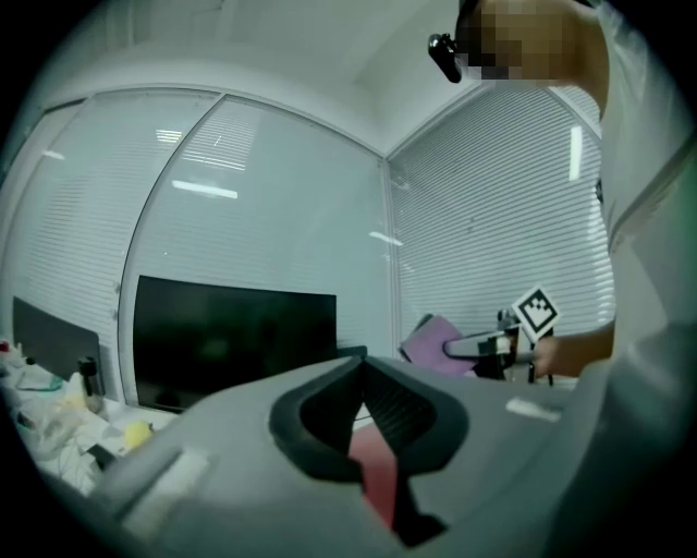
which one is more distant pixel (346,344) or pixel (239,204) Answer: Pixel (346,344).
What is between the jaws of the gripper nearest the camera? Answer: Something flat and reddish-pink
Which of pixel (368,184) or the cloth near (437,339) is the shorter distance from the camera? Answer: The cloth near (437,339).
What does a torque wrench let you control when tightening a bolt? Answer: It lets you control how much turning force is applied to the bolt.
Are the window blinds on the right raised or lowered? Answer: The blinds on the right are lowered.
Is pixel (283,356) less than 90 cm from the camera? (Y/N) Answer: Y.
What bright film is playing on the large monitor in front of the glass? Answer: No film is playing, as the large monitor's screen is dark.
